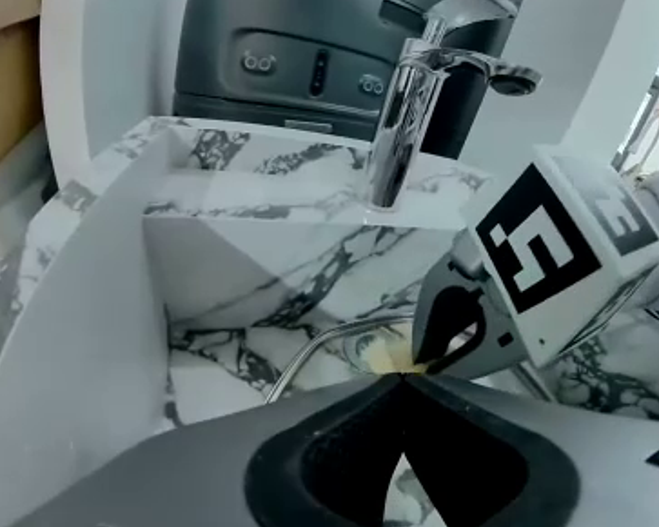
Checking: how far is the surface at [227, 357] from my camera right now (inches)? 10.2 inches
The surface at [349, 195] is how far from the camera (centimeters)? 26.4 centimeters
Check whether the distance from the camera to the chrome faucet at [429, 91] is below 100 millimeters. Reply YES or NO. NO
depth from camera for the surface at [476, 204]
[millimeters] 126 millimeters
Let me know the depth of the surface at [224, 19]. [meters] 0.390 meters
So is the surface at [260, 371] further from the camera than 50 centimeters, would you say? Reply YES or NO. NO
